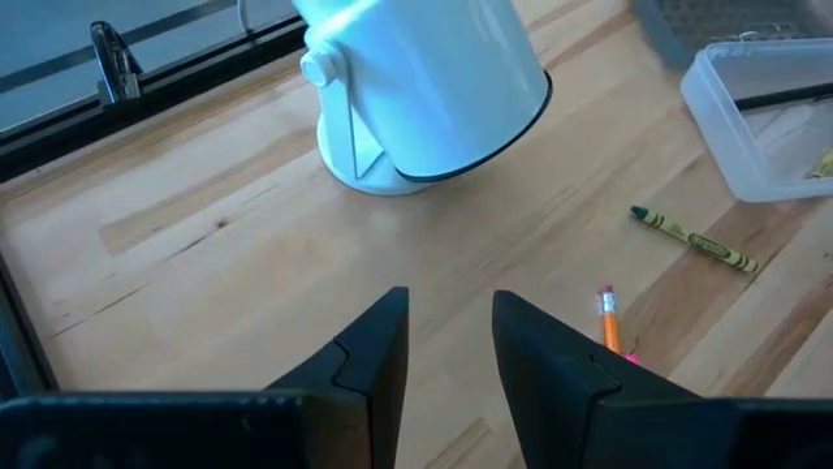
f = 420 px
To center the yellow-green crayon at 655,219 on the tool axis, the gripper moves 15.9 cm right and 3.4 cm down.
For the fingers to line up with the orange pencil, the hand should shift 11.2 cm right.
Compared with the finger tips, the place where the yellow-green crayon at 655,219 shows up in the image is higher.
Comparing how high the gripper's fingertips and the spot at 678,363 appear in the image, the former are higher.
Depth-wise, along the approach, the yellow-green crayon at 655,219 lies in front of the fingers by 19.3 cm.
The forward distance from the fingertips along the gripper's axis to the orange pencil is 14.7 cm.
